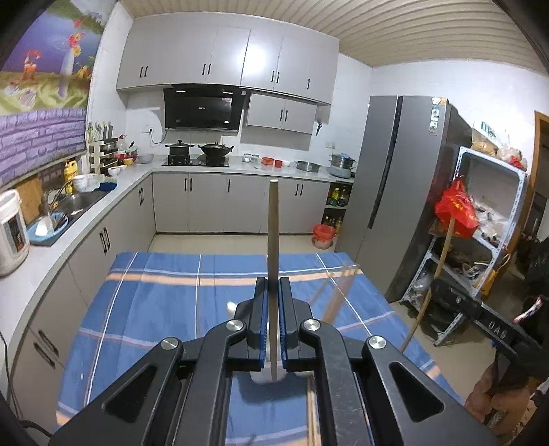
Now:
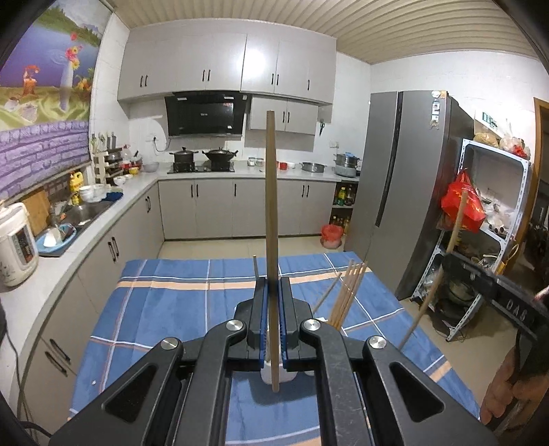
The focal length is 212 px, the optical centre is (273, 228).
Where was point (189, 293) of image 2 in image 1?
[179, 288]
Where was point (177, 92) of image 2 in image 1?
[177, 84]
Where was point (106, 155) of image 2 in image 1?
[102, 145]
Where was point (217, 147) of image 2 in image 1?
[213, 142]
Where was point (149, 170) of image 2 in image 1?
[143, 161]
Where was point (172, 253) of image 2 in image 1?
[162, 246]
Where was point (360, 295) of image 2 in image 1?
[351, 296]
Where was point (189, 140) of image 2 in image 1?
[186, 133]
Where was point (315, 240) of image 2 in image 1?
[306, 239]
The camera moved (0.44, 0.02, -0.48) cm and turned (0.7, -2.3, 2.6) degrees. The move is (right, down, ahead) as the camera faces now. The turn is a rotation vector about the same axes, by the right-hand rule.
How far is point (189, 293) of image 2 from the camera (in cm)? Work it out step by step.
Same point in image 1: (179, 288)
Lens distortion: too large to triangulate
Depth by eye ≈ 50.7 cm
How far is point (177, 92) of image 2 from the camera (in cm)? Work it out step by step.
Same point in image 1: (177, 84)
Lens distortion: too large to triangulate
Depth by eye ≈ 168.4 cm
